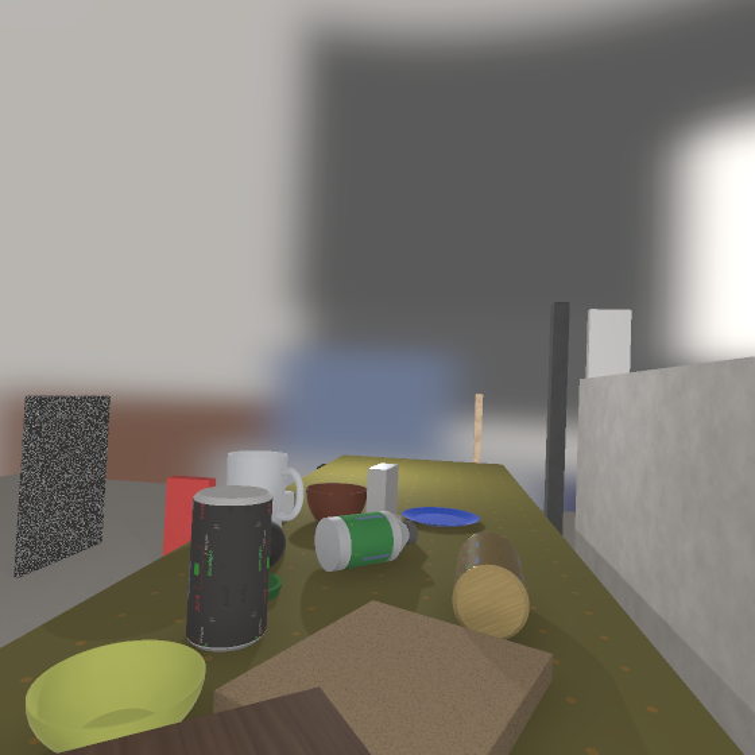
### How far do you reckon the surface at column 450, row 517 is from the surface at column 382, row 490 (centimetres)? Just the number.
17.3

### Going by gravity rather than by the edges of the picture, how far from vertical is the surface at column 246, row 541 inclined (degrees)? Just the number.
0

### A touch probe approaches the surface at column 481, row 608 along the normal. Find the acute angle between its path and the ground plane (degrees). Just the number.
0

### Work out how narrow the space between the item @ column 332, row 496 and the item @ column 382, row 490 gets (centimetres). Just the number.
0.8

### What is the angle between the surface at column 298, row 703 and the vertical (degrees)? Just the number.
90

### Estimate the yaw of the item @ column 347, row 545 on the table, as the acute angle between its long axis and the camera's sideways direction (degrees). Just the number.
35

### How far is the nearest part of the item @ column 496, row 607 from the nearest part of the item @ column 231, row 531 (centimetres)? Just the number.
16.2

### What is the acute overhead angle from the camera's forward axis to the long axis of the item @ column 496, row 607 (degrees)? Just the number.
11

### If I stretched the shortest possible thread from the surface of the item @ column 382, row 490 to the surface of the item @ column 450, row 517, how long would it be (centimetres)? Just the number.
1.0

